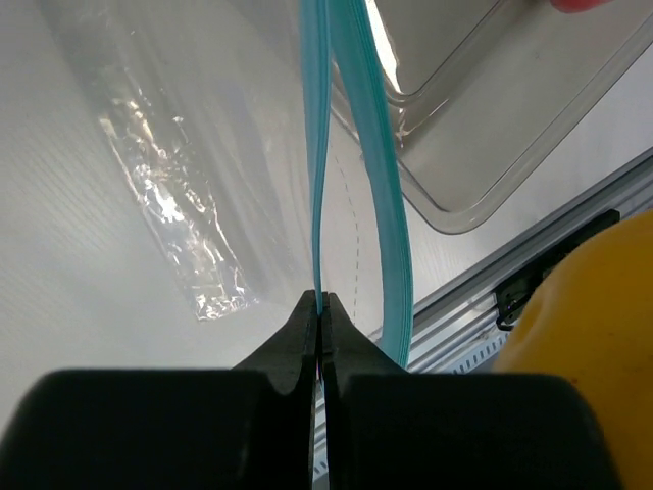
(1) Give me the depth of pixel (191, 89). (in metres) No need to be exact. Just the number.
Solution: 0.26
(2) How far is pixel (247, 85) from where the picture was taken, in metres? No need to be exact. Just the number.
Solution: 0.27
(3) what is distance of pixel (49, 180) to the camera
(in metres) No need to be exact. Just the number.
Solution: 0.25
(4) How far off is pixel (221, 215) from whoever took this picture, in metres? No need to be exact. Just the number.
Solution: 0.31
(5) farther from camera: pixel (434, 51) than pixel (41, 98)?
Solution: Yes
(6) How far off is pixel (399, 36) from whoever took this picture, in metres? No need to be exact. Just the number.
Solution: 0.30
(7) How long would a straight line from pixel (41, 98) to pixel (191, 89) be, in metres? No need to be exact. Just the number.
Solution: 0.09
